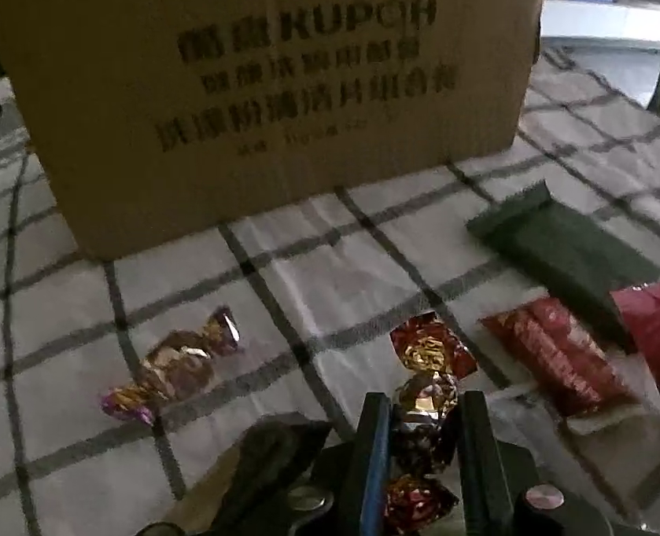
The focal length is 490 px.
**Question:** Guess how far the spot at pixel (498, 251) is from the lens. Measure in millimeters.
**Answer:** 192

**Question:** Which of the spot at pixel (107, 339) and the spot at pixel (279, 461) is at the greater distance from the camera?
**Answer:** spot at pixel (107, 339)

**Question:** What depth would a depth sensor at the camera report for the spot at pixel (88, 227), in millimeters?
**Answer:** 193

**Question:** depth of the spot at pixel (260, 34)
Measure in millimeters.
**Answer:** 161

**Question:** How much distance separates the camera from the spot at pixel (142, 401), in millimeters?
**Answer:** 148

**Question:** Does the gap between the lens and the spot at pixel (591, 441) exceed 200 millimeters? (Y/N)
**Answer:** N

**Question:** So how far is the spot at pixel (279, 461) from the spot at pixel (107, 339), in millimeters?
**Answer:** 102

